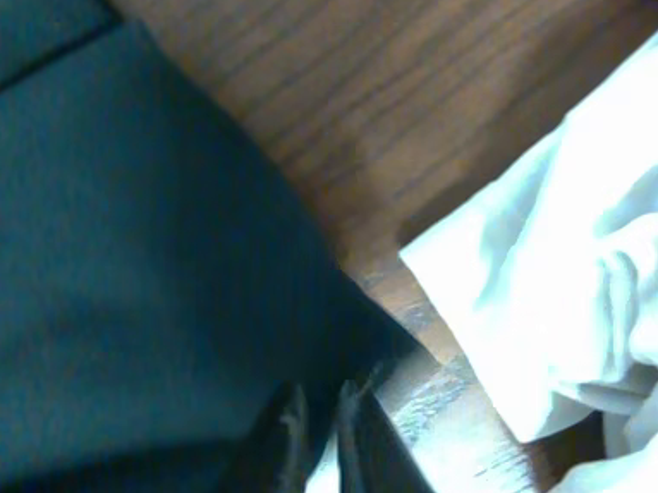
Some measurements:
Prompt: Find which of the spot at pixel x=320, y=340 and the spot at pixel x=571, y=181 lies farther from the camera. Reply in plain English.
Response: The spot at pixel x=320, y=340 is farther.

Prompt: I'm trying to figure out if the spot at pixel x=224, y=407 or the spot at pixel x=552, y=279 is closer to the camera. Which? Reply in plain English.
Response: I'd say the spot at pixel x=552, y=279.

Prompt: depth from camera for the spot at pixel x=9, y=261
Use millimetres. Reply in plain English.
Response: 154 mm from the camera.

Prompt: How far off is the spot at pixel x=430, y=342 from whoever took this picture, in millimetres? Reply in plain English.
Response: Depth: 155 mm.

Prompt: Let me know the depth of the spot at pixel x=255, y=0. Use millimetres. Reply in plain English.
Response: 145 mm or so.

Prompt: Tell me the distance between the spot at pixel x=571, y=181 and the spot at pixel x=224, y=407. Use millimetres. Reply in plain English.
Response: It comes to 108 mm.

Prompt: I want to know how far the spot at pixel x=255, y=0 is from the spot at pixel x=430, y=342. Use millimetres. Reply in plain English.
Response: About 104 mm.

